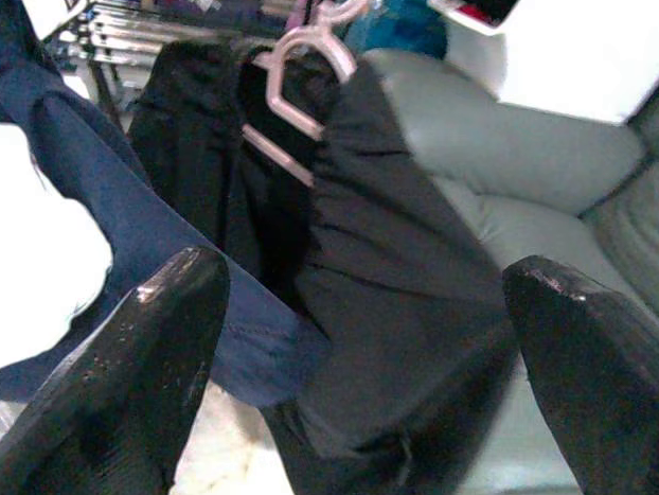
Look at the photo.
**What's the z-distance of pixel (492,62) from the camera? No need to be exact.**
87 centimetres

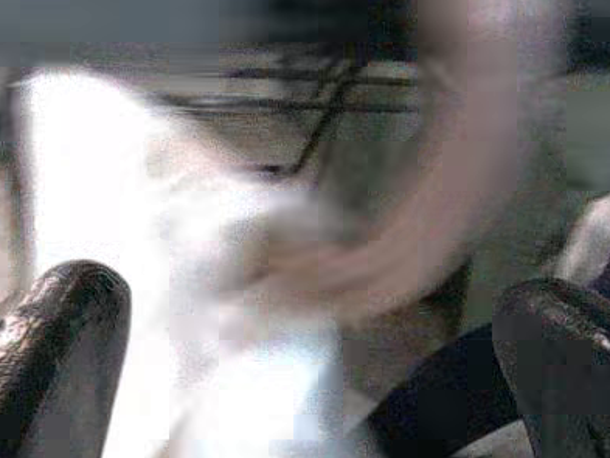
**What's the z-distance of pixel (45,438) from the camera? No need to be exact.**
6 centimetres

